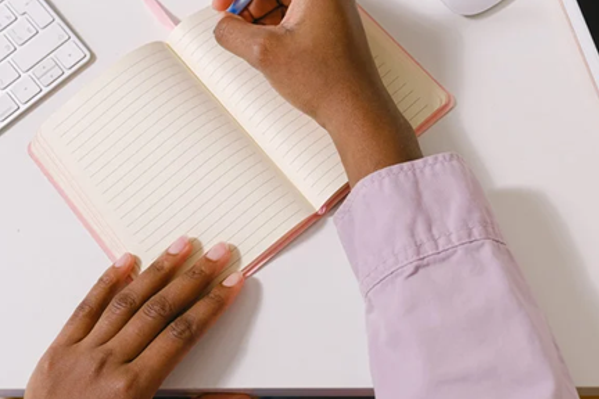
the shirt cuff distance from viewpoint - 27 in.
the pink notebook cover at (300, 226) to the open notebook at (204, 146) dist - 3 in.
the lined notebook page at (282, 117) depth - 29 in.
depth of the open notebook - 29 in.
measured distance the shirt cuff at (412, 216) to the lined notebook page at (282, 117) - 5 in.
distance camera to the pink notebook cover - 28 in.
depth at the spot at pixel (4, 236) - 29 in.
